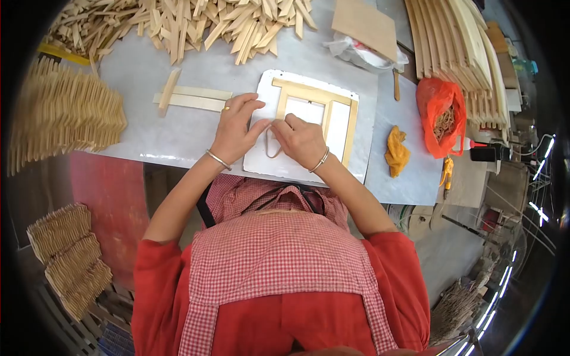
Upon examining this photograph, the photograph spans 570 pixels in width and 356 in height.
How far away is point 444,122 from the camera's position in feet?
1.379

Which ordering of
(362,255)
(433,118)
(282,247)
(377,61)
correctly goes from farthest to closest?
(433,118)
(377,61)
(362,255)
(282,247)

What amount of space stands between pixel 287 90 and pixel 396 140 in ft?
0.986

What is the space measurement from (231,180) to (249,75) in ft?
0.782

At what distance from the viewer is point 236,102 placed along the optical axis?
29.2 cm

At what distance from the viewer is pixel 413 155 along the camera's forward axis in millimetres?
473

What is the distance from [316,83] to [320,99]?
0.037 m

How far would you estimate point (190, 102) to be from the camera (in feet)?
1.037

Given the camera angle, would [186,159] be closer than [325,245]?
No

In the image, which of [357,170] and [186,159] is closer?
[186,159]

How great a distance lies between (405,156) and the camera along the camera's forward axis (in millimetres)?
406

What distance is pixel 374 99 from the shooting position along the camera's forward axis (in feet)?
1.313

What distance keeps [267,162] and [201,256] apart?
0.229 m

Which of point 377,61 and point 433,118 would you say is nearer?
point 377,61

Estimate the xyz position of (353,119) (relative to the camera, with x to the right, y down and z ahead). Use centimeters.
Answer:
(15.7, -13.4, 38.7)

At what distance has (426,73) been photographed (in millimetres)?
365

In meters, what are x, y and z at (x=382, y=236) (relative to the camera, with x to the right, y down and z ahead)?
(0.163, 0.099, 0.264)

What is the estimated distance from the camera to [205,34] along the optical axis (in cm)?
27.8

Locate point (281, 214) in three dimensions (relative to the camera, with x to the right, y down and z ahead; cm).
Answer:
(-0.6, 5.2, 25.5)

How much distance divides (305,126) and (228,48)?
0.245 metres

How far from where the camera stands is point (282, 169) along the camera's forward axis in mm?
379

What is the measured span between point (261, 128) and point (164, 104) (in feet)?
0.716

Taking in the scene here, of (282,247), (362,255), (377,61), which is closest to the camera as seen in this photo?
(282,247)
